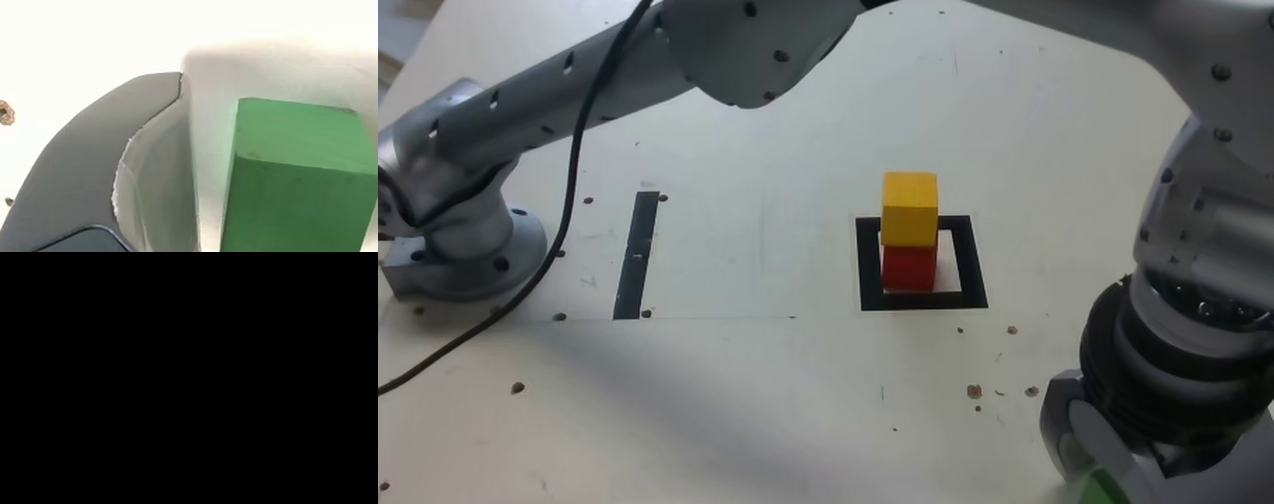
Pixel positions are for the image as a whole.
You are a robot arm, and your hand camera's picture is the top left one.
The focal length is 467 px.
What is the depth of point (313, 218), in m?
0.131
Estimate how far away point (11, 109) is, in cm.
17.2
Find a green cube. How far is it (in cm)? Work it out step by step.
Position in the image: (300, 188)
Edge pixels: (231, 177), (377, 195)
Apparent size = sqrt((377 - 231)^2 + (195 - 177)^2) = 147 px
Actual size ≈ 4.0 cm
Distance = focal length * actual size / apparent size = 467 * 4.0 / 147 = 12.7 cm
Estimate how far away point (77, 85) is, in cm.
16.5
